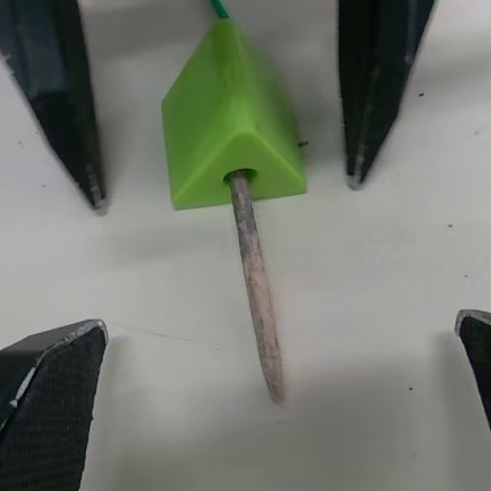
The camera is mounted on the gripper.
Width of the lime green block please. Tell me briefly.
Just about 0.030 meters.
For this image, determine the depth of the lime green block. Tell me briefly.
0.100 meters, roughly.
